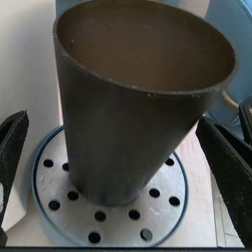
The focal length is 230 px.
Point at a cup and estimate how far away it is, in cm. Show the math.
Pixel: (126, 139)
Opposite edges: (62, 108), (222, 89)
Span in the image = sqrt((222 - 62)^2 + (108 - 89)^2) = 161 px
True span ≈ 6.7 cm
Depth = focal length * true span / span in the image = 230 * 6.7 / 161 = 9.6 cm
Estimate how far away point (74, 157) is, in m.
0.14
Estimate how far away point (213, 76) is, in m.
0.11
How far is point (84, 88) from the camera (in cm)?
8.5
